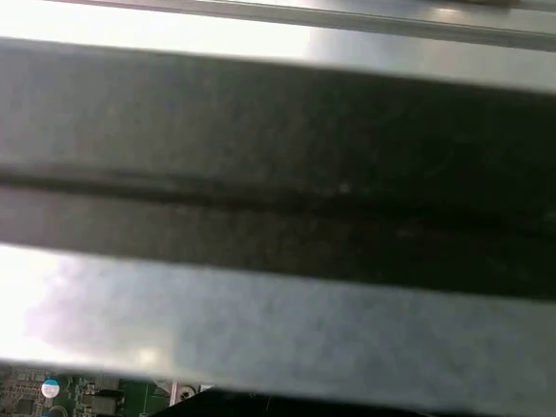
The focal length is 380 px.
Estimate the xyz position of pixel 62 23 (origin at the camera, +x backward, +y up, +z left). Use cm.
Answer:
(-20.8, 10.1, 11.8)

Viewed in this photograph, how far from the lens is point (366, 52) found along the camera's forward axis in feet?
0.664

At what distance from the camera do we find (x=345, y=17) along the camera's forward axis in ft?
0.670

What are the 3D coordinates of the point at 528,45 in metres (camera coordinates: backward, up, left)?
(-0.202, 0.089, -0.136)

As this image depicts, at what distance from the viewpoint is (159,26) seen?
0.207 metres

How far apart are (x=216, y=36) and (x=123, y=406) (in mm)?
187

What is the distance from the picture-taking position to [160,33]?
20.6 centimetres

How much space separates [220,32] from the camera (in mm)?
206

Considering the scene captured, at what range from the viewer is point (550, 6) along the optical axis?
203 mm

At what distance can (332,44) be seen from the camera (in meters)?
0.203

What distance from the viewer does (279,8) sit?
8.10 inches

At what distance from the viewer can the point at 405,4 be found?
8.04 inches

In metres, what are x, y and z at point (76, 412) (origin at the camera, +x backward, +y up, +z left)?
(-0.164, -0.089, 0.088)
